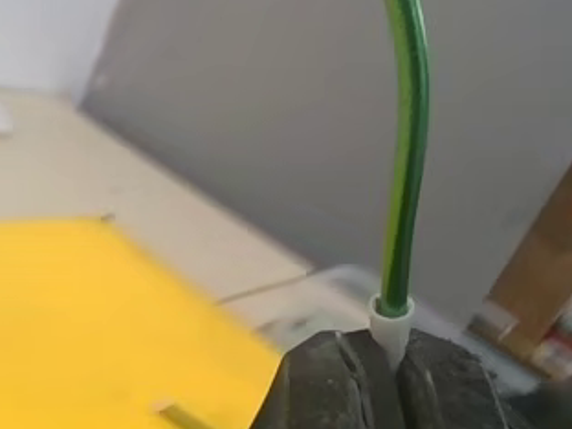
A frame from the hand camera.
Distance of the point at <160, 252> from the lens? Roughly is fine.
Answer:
59 cm, roughly.
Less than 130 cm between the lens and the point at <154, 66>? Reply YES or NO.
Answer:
YES
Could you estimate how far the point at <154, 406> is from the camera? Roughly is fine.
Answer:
Roughly 37 cm from the viewpoint.
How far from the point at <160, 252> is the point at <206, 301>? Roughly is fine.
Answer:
It's about 10 cm.
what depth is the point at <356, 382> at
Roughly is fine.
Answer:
Close to 7 cm.
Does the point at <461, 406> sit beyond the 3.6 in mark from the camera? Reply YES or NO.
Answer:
NO
